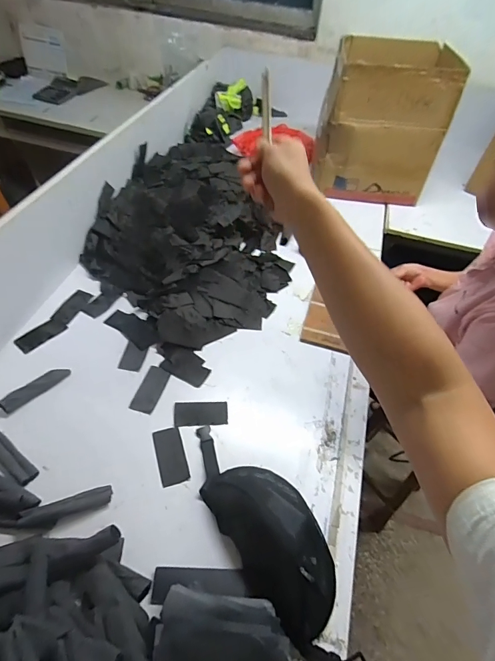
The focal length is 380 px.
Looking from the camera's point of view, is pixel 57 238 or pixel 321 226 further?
pixel 57 238

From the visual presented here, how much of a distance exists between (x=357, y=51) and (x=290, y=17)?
2.154 ft

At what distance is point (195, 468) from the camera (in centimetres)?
76.6

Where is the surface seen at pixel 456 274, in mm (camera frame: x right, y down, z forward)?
(502, -134, 912)

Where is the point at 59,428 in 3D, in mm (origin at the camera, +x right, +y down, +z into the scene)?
(-395, 206, 796)

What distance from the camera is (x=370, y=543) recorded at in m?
1.397

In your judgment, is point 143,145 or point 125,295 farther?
point 143,145

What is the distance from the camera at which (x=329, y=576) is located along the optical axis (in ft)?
2.151

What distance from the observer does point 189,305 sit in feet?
3.205

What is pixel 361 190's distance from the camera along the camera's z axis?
4.739 ft

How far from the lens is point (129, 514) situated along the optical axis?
2.324ft

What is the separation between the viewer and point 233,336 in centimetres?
99.5

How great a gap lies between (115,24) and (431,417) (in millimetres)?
2508

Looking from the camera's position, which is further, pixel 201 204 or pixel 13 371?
pixel 201 204

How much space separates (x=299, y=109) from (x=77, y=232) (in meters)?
1.474

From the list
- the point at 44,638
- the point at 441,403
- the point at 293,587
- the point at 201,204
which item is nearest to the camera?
the point at 441,403

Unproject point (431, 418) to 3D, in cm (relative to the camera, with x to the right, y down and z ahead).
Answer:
(14.0, 6.7, 29.0)

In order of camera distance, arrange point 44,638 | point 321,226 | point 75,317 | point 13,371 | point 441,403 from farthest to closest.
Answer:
point 75,317, point 13,371, point 44,638, point 321,226, point 441,403

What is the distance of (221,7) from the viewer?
6.209 ft

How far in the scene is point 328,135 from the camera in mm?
1313

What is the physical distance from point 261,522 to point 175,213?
0.912 meters

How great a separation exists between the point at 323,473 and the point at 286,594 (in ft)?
0.771

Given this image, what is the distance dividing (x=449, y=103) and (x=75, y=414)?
1.384 meters
